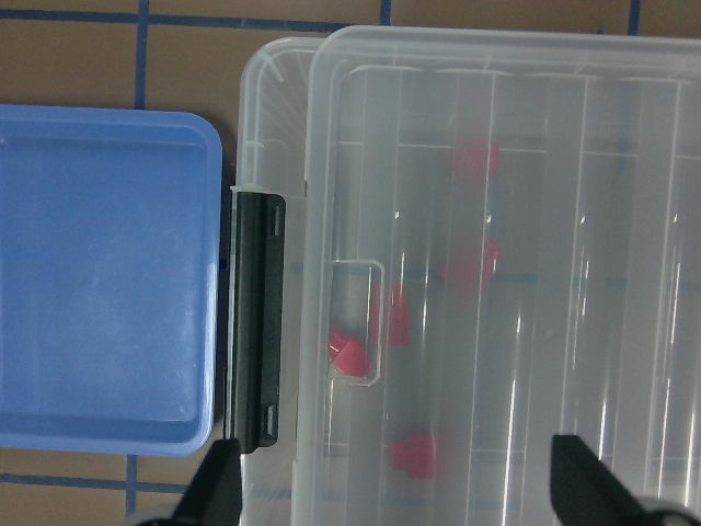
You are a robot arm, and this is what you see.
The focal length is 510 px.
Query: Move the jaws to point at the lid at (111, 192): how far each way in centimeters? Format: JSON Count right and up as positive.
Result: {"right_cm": -25.7, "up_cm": 9.0}
